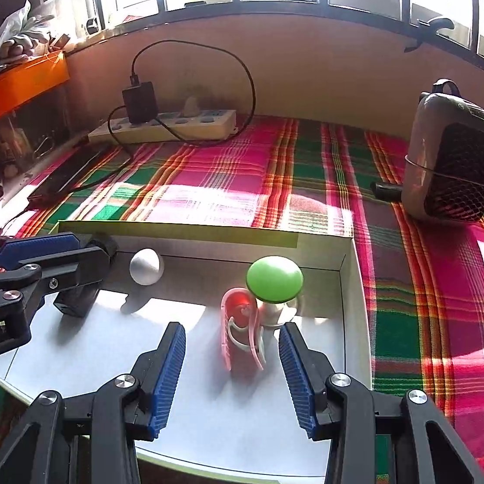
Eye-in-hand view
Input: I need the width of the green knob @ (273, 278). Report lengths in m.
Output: 0.033m
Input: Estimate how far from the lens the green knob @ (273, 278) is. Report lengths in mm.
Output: 154mm
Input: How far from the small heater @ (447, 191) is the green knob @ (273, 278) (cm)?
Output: 19.6cm
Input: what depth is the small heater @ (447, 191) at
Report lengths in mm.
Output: 182mm
